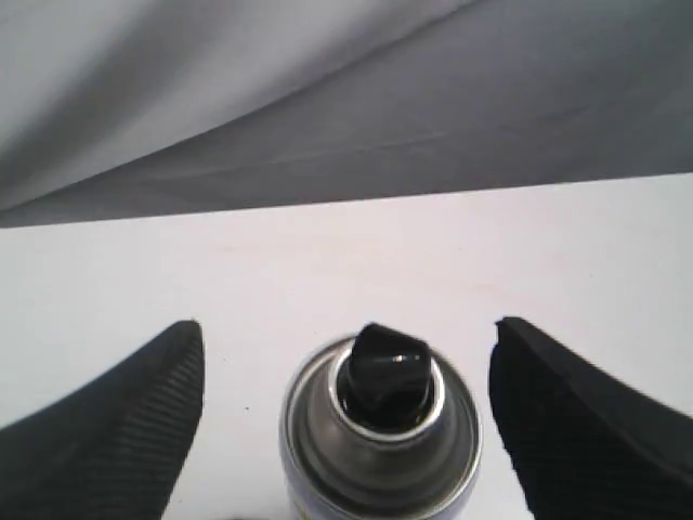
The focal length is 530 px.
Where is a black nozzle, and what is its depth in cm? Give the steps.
Pixel: (386, 379)
Edge pixels: (371, 427), (405, 335)
Size in pixels = sqrt((405 - 371)^2 + (427 - 335)^2) = 98 px
Real size ≈ 2.6 cm
Distance from the camera = focal length * real size / size in pixels = 530 * 2.6 / 98 = 14.1 cm
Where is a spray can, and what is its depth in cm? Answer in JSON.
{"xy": [381, 421], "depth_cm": 14.0}
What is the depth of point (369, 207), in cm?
42.2
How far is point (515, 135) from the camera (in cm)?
78.3
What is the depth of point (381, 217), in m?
0.414
